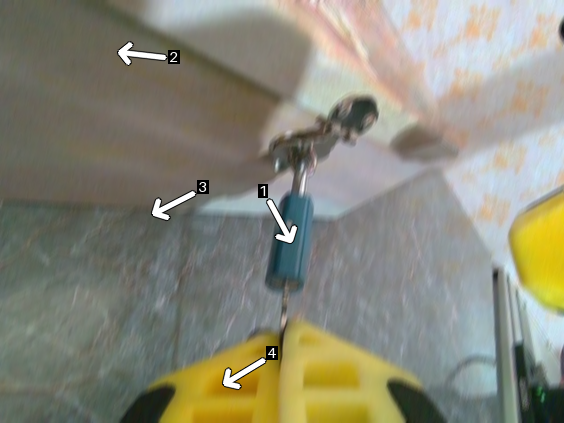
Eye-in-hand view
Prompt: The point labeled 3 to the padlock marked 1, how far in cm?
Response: They're about 6.1 cm apart.

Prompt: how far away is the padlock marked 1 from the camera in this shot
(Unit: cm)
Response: 9.5 cm, roughly.

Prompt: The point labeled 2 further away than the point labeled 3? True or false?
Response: false

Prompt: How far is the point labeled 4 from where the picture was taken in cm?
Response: Roughly 7.4 cm from the viewpoint.

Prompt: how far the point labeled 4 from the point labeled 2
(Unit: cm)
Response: Looks like 6.8 cm.

